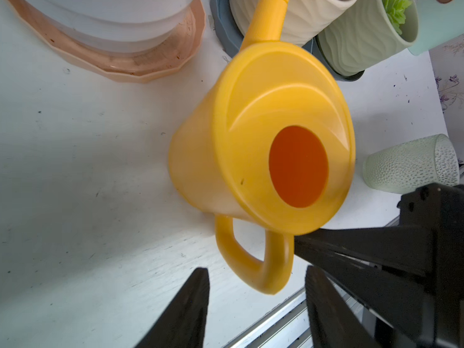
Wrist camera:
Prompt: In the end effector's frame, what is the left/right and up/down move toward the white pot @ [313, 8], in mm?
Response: 46 mm to the right, 112 mm up

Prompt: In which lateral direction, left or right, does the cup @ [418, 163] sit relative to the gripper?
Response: Right

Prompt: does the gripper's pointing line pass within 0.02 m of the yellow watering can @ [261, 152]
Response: No

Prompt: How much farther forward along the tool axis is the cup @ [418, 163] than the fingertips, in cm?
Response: 16.8 cm

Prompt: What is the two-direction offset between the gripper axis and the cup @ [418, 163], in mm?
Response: 198 mm to the right, 36 mm down

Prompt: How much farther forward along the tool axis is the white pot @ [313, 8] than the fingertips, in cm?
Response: 15.0 cm

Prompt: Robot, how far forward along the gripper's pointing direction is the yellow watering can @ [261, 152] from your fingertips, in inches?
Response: 1.0 in

